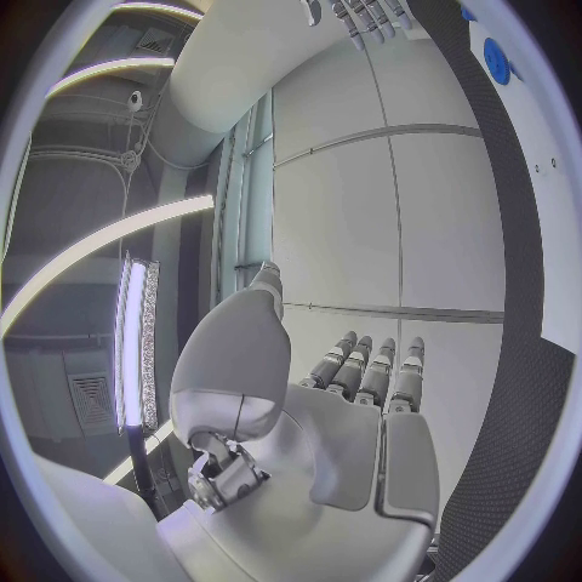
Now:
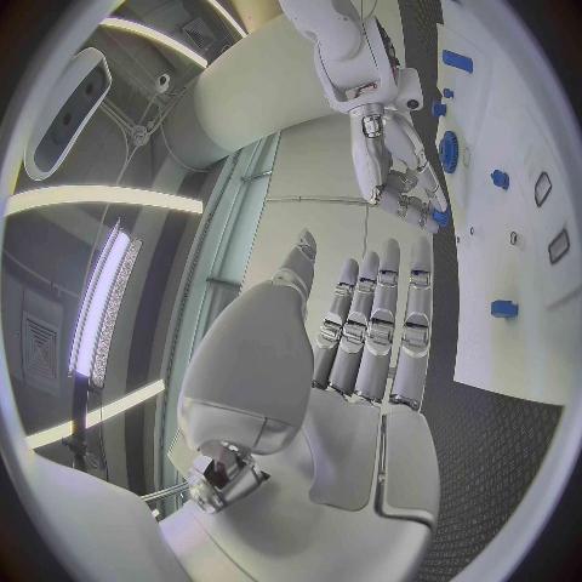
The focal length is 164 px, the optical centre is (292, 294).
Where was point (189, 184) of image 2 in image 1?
[194, 183]
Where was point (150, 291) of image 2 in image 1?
[183, 300]
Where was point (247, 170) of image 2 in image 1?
[247, 144]
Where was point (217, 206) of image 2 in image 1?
[227, 193]
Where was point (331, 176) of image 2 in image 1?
[340, 115]
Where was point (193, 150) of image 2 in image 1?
[187, 149]
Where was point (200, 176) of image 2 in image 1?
[202, 170]
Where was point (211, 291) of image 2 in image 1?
[242, 278]
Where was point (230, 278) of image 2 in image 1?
[257, 258]
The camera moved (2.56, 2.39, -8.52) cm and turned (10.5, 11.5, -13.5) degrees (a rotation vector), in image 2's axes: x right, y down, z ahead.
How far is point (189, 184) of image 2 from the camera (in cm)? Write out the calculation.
Same point in image 1: (194, 183)
Lens distortion: too large to triangulate
Depth ≈ 169.1 cm
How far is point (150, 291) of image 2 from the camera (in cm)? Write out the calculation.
Same point in image 1: (183, 300)
Lens distortion: too large to triangulate
Depth ≈ 149.6 cm
